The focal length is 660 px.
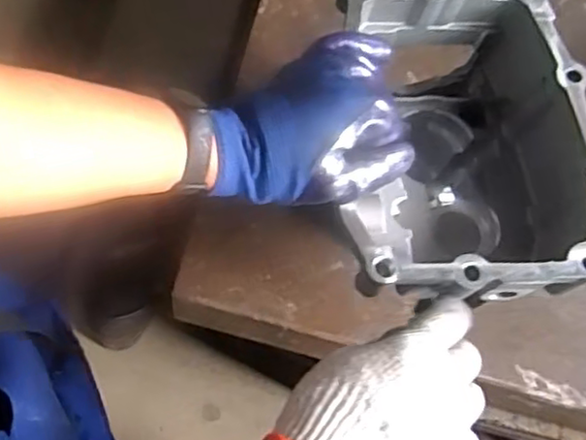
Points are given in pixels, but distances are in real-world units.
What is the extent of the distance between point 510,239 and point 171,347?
0.59m

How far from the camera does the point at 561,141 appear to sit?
492 millimetres

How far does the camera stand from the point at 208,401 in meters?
0.95

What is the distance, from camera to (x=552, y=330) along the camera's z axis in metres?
0.64

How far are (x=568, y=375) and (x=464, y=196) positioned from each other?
0.691 feet

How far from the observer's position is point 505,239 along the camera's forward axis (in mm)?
515

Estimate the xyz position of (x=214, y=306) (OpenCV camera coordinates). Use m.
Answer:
(-0.074, 0.080, 0.598)

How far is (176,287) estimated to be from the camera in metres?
0.60

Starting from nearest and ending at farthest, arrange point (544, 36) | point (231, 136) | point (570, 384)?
1. point (231, 136)
2. point (544, 36)
3. point (570, 384)

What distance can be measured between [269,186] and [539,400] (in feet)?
1.19

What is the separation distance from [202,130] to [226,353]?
636mm

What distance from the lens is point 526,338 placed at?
0.63 meters

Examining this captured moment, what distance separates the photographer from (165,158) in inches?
14.61

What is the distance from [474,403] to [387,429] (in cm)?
6.9

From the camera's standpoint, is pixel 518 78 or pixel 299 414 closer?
pixel 299 414

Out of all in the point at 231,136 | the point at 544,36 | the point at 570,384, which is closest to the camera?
the point at 231,136

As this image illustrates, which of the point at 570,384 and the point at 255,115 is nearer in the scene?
the point at 255,115

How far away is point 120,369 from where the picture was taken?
0.95 meters

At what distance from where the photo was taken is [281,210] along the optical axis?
0.64 m

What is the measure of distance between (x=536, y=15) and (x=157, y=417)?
0.72 meters

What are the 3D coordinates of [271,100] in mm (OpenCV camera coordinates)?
(-15, -77, 422)

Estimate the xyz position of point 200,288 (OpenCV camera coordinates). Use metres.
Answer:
(-0.087, 0.063, 0.597)
